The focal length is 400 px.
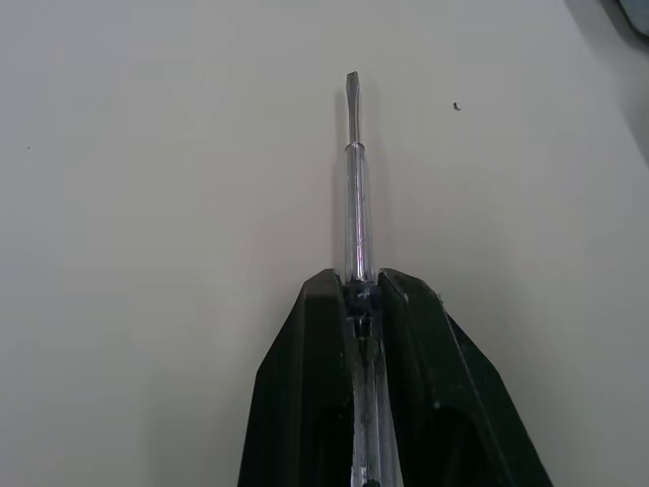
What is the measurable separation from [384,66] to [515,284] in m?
0.074

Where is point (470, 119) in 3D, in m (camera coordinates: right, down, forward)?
(0.042, -0.037, 0.118)

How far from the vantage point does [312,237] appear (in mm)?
105

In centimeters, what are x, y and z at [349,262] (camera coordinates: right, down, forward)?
(0.6, 0.4, 10.0)

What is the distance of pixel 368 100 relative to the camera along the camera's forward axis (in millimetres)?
118

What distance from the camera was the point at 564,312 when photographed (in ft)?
0.333

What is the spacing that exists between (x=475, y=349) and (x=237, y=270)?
0.059 m

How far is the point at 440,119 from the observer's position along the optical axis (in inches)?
4.62

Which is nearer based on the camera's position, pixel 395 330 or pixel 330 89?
pixel 395 330

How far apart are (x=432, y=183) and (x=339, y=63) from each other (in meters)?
0.047

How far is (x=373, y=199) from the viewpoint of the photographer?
10.9 cm

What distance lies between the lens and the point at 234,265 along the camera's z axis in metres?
0.101

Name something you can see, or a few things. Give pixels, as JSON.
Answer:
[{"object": "thin clear-handled screwdriver", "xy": [352, 172]}]

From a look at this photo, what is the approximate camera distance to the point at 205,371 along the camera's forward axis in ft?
0.305

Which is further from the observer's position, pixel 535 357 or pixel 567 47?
pixel 567 47

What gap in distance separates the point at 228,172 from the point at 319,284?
0.149 ft

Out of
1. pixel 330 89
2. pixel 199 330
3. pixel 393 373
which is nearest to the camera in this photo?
pixel 393 373

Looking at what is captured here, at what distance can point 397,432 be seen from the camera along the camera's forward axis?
7.3 centimetres
